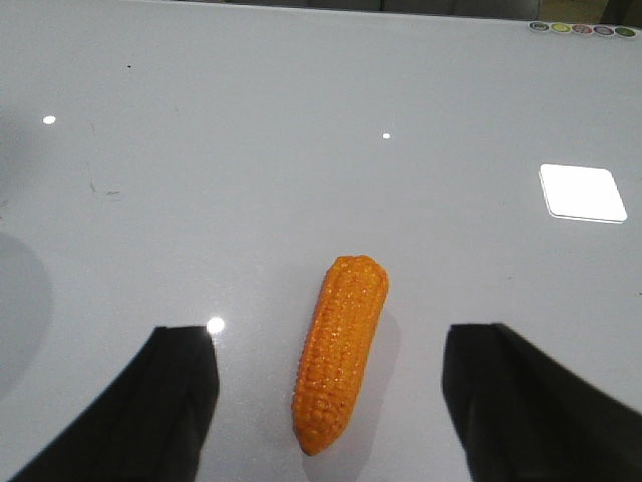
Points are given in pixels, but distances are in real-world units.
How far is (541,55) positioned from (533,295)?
0.379m

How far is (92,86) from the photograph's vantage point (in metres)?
0.561

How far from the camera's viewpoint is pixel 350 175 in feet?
1.548

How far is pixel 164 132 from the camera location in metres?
0.510

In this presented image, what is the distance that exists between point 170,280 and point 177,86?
0.272 meters

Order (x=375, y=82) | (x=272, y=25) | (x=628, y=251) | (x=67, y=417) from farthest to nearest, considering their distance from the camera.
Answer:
(x=272, y=25)
(x=375, y=82)
(x=628, y=251)
(x=67, y=417)

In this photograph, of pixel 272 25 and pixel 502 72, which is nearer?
pixel 502 72

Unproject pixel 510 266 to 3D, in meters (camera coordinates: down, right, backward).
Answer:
(0.030, 0.156, -0.402)

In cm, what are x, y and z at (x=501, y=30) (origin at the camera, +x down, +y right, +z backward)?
(-26.6, 24.6, -66.8)

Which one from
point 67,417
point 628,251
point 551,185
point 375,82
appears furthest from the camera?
point 375,82

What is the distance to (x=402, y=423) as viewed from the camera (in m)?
0.318

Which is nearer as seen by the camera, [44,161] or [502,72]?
[44,161]

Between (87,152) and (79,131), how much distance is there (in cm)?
3.8

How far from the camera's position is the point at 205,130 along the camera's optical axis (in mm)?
513

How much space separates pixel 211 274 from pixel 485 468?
1.060ft

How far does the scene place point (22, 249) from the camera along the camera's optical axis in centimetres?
40.4

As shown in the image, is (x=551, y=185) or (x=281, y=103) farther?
(x=281, y=103)

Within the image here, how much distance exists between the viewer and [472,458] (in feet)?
0.310

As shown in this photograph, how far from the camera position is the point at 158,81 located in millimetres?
569

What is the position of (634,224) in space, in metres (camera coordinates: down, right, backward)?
(-0.004, 0.277, -0.436)

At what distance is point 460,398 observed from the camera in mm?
101

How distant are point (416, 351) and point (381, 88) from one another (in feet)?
1.090

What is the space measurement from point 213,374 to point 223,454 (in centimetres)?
22.1
